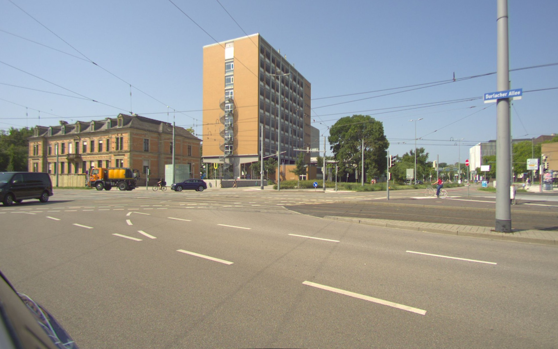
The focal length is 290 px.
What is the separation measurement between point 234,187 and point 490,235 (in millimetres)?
49599

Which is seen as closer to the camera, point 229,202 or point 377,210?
point 377,210

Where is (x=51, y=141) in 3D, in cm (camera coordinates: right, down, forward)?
(-5166, -720, 6710)

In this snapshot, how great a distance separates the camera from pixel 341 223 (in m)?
10.2

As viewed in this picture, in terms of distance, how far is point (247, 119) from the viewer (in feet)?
249

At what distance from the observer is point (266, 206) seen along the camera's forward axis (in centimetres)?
1746

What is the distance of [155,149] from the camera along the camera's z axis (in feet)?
197

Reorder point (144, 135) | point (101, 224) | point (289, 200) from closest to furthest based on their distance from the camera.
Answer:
1. point (101, 224)
2. point (289, 200)
3. point (144, 135)

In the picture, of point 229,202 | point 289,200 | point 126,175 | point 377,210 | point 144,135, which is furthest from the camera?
point 144,135

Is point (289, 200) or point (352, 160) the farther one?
point (352, 160)

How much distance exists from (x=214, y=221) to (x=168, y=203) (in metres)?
9.93

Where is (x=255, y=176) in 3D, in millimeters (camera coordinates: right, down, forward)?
(-4780, 766, 71914)

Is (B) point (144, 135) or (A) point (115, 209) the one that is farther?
(B) point (144, 135)

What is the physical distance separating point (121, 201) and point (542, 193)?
45769mm

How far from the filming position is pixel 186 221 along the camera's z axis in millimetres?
10651

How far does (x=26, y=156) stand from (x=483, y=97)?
99.3 m

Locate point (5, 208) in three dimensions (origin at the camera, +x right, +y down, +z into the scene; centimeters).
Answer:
(-1437, 183, 1549)

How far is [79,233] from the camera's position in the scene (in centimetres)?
807

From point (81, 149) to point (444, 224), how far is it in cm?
7099

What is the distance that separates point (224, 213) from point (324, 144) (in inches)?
1137

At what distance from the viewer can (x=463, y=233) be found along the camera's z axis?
797 centimetres

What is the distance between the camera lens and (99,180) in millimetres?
39240

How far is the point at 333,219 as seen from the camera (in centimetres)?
1119
